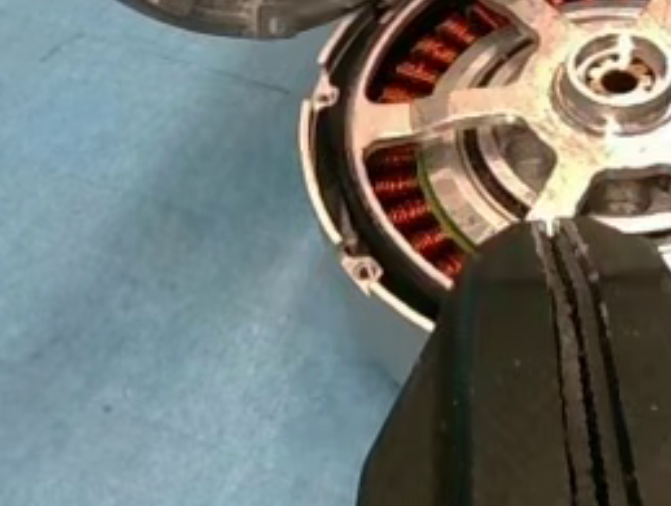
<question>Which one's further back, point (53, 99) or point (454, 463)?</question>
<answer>point (53, 99)</answer>
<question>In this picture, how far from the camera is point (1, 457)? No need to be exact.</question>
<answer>17 cm</answer>
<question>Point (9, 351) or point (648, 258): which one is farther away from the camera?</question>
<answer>point (9, 351)</answer>
